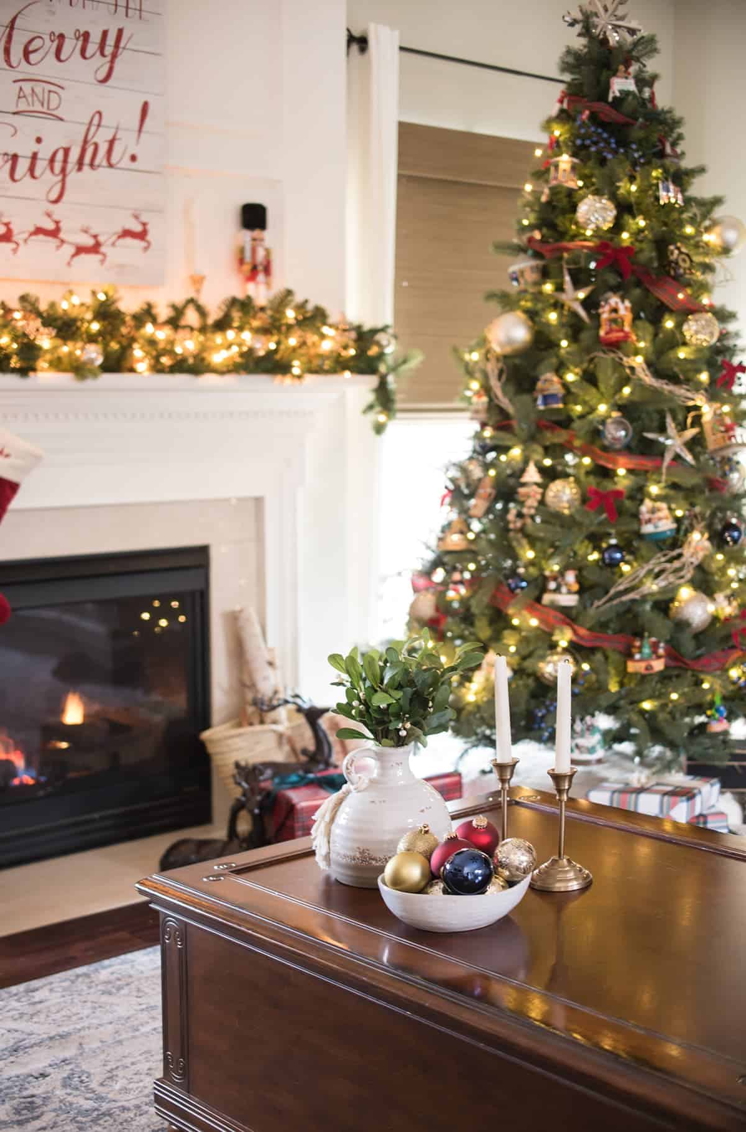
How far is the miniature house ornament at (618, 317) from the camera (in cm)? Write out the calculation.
Endpoints: (615, 294), (616, 347)
Real size: about 15.4 cm
Apparent size = sqrt((616 - 615)^2 + (347 - 294)^2) = 53 px
Focal length: about 1230 px
Distance = focal length * real size / apparent size = 1230 * 15.4 / 53 = 357.4 cm
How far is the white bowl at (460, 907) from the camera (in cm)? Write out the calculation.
Endpoints: (377, 886), (528, 888)
Real size: about 21.3 cm
Apparent size = sqrt((528 - 377)^2 + (888 - 886)^2) = 151 px
Distance = focal length * real size / apparent size = 1230 * 21.3 / 151 = 173.5 cm
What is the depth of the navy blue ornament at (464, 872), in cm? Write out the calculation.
Endpoints: (440, 872), (494, 872)
Real size: about 7.5 cm
Apparent size = 494 - 440 = 54 px
Distance = focal length * real size / apparent size = 1230 * 7.5 / 54 = 170.8 cm
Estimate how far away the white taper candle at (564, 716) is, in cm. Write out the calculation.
Endpoints: (563, 657), (562, 773)
Real size: about 17.5 cm
Apparent size = sqrt((563 - 562)^2 + (773 - 657)^2) = 116 px
Distance = focal length * real size / apparent size = 1230 * 17.5 / 116 = 185.6 cm
